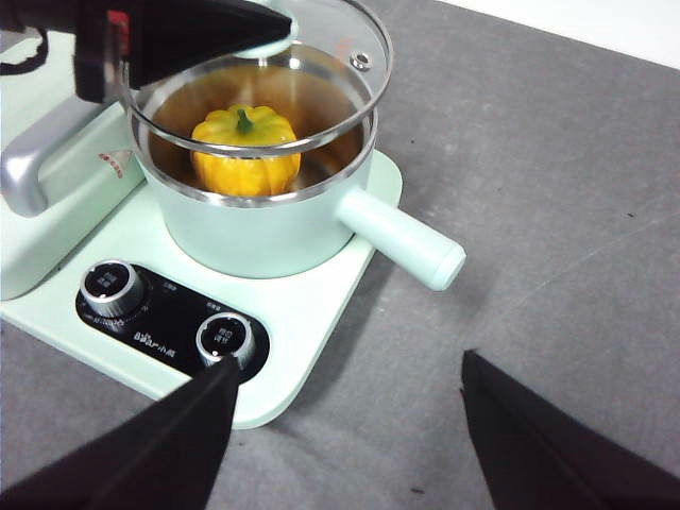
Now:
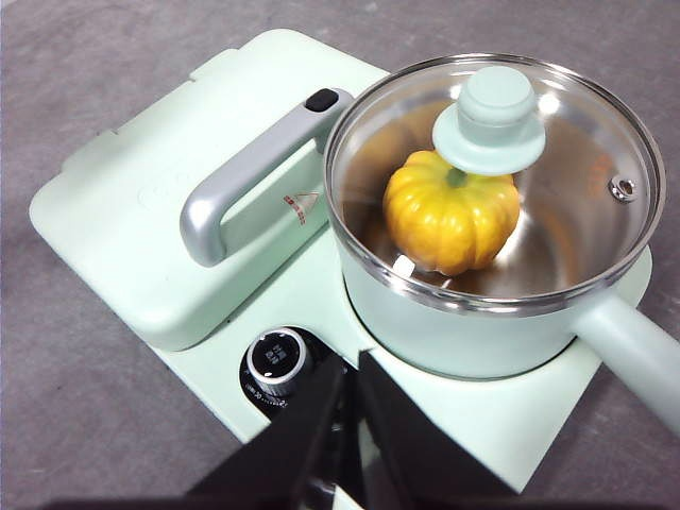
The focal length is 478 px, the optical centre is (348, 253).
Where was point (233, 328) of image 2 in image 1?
[63, 273]
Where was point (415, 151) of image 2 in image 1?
[212, 111]
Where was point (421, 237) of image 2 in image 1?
[224, 174]
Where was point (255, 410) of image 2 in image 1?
[95, 332]
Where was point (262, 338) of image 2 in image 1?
[93, 269]
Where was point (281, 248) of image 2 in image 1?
[102, 199]
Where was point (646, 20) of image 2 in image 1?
[401, 14]
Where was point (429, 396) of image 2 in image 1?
[247, 295]
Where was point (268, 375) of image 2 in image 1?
[102, 296]
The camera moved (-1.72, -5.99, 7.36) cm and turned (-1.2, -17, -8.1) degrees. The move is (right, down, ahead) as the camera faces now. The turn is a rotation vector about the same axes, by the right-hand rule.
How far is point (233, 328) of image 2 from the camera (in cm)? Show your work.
In image 1: (63, 273)
Lens distortion: small
Corrected for the turn = (63, 273) rotated by (1.2, 17, 8.1) degrees = (231, 235)
Shift in y = 235 − 328 = -93 px
Pixels from centre = 235 − 253 = -18 px
Depth = (focal length × move down − pixels from centre × move ahead) / shift = (478 × (-5.99) − (-18) × 7.36) / (-93) = (-2863.22 − (-132.48)) / (-93) = -2730.74 / (-93) = 29.4 cm
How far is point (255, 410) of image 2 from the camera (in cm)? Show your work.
In image 1: (95, 332)
Lens distortion: small
Corrected for the turn = (95, 332) rotated by (1.2, 17, 8.1) degrees = (249, 291)
Shift in y = 291 − 410 = -119 px
Pixels from centre = 291 − 253 = 38 px
Depth = (focal length × move down − pixels from centre × move ahead) / shift = (478 × (-5.99) − 38 × 7.36) / (-119) = (-2863.22 − 279.68) / (-119) = -3142.9 / (-119) = 26.4 cm
